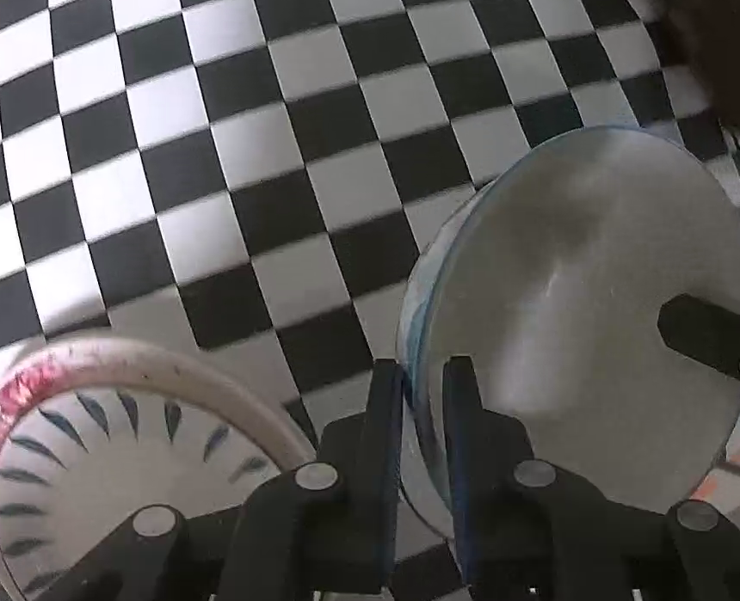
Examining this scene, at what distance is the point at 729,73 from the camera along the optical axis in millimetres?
266

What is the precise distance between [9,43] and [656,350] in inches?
16.05

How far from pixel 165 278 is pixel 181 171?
0.204 ft

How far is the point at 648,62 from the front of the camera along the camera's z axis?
33.7 centimetres

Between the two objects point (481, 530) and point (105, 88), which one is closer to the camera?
point (481, 530)

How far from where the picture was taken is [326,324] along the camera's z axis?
29.9 centimetres

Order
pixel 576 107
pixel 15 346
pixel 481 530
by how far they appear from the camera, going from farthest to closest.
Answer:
pixel 576 107
pixel 15 346
pixel 481 530

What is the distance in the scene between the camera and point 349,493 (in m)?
0.082

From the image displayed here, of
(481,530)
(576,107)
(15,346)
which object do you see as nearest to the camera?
(481,530)

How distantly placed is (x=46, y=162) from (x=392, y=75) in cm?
22.7

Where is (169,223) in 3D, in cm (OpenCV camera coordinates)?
(-11.6, -4.1, 28.4)

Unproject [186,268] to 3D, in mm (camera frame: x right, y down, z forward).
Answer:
(-106, -16, 286)

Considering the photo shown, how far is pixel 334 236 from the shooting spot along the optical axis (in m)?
0.299

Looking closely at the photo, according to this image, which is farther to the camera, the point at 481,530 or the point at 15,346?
the point at 15,346

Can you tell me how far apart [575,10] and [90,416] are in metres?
0.430

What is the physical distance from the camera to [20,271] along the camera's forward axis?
10.53 inches

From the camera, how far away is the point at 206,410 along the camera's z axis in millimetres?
268

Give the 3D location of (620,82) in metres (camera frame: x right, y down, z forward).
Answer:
(0.188, -0.161, 0.333)

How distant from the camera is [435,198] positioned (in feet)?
1.014

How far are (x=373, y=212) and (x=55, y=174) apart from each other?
7.85 inches

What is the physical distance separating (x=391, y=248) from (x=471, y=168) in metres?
0.072

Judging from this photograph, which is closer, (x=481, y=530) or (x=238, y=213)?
(x=481, y=530)

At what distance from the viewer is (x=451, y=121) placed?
31.0cm
